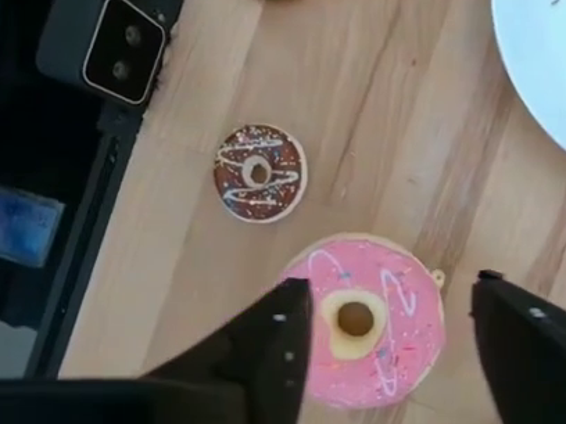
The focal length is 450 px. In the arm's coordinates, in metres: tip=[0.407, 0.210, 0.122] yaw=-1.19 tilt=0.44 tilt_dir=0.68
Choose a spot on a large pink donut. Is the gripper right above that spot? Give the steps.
Large pink donut: at (351, 262)
Going straight down, the gripper lands at: (400, 266)
Offset right in the picture: about -0.022 m
Offset up in the picture: about 0.001 m
Picture right, in the arm's axes = (cos(yaw), sin(yaw)) = (cos(-1.19), sin(-1.19)) = (0.372, -0.928)
Picture up, in the arm's axes = (-sin(yaw), cos(yaw)) = (0.928, 0.372)
Move = offset right * picture right + offset up * picture up = -0.022 * (0.372, -0.928) + 0.001 * (0.928, 0.372) = (-0.007, 0.021) m
New position = tip + move = (0.407, 0.210) + (-0.007, 0.021) = (0.400, 0.231) m
Length of the move = sqrt((-0.007)^2 + 0.021^2) = 0.022 m
Lined up (within 0.02 m)? 0.022 >= 0.02, so no
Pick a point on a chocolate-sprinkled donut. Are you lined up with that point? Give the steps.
Chocolate-sprinkled donut: at (261, 160)
Going straight down, the gripper lands at: (400, 266)
Offset right in the picture: about -0.067 m
Offset up in the picture: about 0.050 m
Picture right, in the arm's axes = (cos(yaw), sin(yaw)) = (cos(-1.19), sin(-1.19)) = (0.372, -0.928)
Picture up, in the arm's axes = (-sin(yaw), cos(yaw)) = (0.928, 0.372)
Move = offset right * picture right + offset up * picture up = -0.067 * (0.372, -0.928) + 0.050 * (0.928, 0.372) = (0.021, 0.081) m
New position = tip + move = (0.407, 0.210) + (0.021, 0.081) = (0.428, 0.291) m
Length of the move = sqrt(0.021^2 + 0.081^2) = 0.084 m
Lined up (within 0.02 m)? 0.084 >= 0.02, so no
